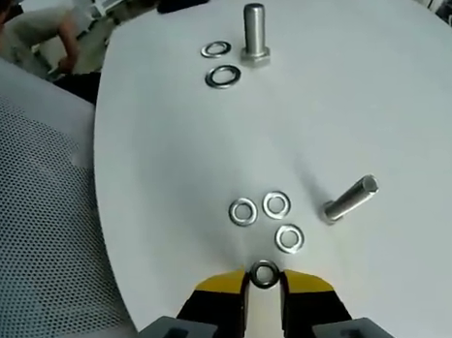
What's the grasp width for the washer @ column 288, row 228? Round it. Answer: 2 centimetres
